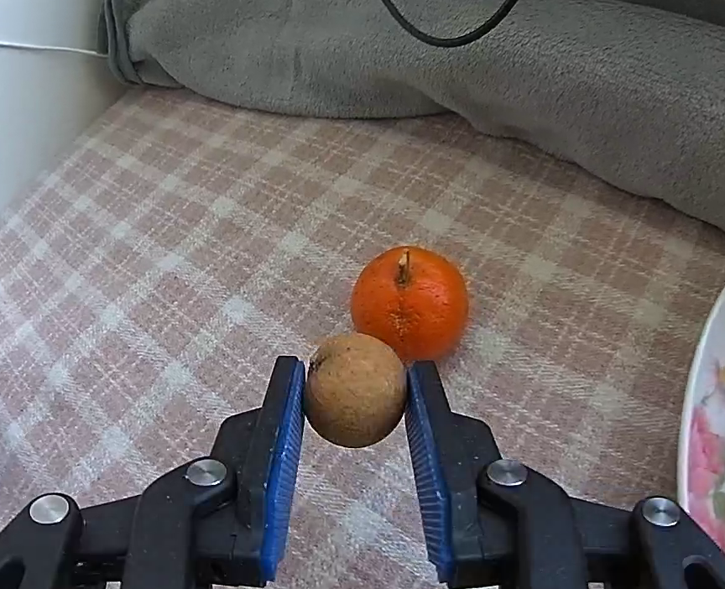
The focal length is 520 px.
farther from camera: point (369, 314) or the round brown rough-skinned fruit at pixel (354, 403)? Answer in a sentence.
Of point (369, 314) and the round brown rough-skinned fruit at pixel (354, 403), the camera is farther from point (369, 314).
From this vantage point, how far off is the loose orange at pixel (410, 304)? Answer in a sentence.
The z-distance from the camera to the loose orange at pixel (410, 304) is 16.6 centimeters.
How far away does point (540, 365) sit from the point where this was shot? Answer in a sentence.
In this image, the depth of point (540, 365) is roughly 17.6 centimeters.
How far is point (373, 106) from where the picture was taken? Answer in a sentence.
The z-distance from the camera to point (373, 106) is 25.3 centimeters.
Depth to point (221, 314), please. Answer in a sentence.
From the viewpoint of this photo, point (221, 314) is 21.7 centimeters away.
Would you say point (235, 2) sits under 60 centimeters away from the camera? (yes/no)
yes
